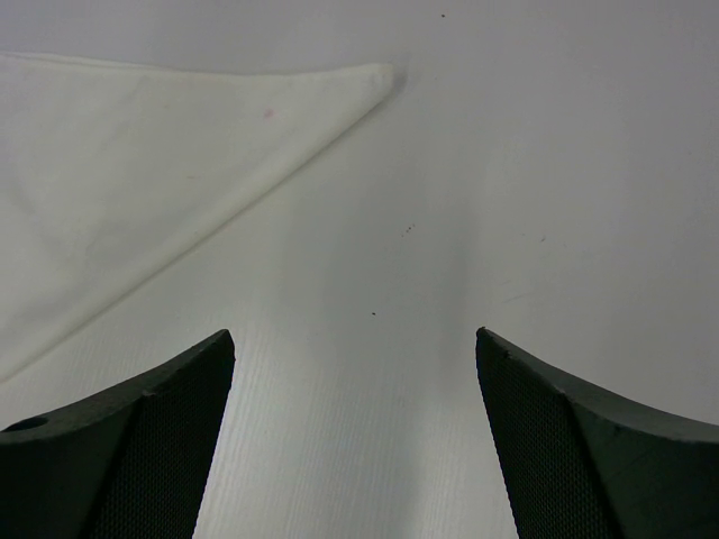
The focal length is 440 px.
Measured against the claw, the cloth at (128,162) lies left.
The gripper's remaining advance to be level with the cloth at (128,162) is 0.24 m.
